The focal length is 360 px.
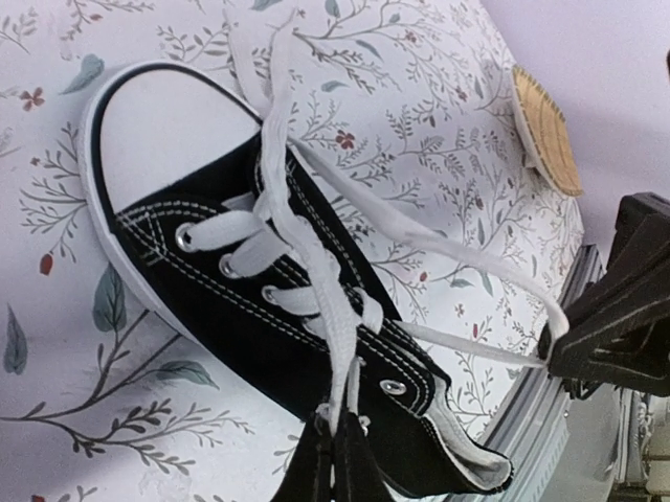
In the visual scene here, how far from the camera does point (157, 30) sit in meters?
0.150

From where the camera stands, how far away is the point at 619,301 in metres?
0.092

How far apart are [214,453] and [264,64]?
20.3 centimetres

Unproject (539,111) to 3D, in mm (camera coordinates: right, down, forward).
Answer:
(288, -187, 415)

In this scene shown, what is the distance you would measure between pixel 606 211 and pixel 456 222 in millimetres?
462

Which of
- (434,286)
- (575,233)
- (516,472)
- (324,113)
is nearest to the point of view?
(324,113)

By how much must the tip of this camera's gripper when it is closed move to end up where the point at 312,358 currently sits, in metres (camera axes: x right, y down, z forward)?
(-0.007, -0.013, 0.028)

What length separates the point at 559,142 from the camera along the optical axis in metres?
0.434

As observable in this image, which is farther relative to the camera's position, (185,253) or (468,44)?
(468,44)

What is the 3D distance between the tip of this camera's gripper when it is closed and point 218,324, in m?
0.051

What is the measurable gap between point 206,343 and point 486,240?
24.4cm

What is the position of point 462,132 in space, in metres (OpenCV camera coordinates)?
(0.117, -0.103, 0.296)

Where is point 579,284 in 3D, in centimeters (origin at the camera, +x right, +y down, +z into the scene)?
(35.8, 5.6, 43.1)

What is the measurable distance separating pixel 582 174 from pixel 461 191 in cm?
40.9

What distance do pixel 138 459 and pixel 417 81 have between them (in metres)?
0.314

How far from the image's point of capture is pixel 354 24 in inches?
9.53

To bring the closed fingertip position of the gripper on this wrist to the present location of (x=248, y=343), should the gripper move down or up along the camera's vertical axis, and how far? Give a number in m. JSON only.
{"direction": "up", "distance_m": 0.018}

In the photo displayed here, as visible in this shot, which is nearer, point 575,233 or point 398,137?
point 398,137

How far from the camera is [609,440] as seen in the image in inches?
19.19

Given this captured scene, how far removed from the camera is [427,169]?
0.828ft

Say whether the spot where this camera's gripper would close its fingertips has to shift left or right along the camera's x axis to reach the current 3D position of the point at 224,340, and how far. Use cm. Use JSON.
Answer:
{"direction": "left", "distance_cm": 3.8}

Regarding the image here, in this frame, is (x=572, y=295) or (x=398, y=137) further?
(x=572, y=295)

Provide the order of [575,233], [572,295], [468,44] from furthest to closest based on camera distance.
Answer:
[575,233] > [572,295] > [468,44]

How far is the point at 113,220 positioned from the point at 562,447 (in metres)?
0.495

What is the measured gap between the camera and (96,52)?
0.130 m

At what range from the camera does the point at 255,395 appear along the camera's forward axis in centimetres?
14.9

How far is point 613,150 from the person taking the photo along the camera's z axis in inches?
17.63
